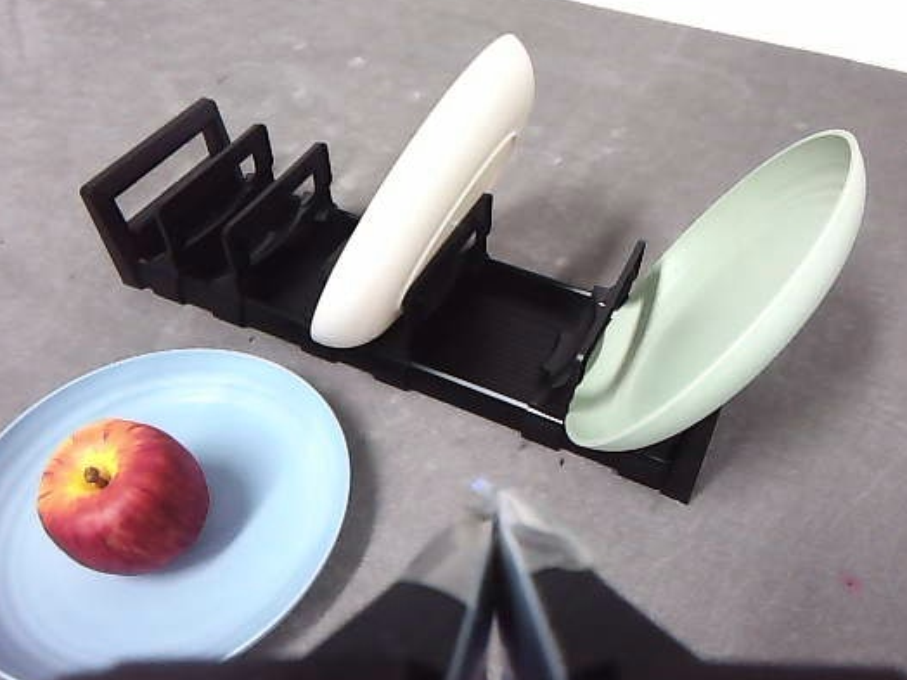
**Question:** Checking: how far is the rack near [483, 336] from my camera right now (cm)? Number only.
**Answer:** 50.1

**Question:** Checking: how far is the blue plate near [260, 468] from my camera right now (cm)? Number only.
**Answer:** 43.3

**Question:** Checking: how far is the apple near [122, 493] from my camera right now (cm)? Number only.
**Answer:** 35.2

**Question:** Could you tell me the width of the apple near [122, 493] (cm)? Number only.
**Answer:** 7.6

